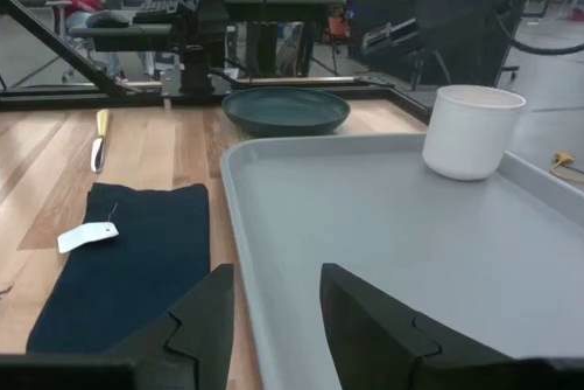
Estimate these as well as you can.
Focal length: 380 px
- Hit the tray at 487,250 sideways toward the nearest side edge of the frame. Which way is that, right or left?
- Right.
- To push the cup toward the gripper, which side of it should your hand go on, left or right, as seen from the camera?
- Right.
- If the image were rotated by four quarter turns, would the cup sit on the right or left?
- Right.
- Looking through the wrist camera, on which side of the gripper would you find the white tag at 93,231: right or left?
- Left.
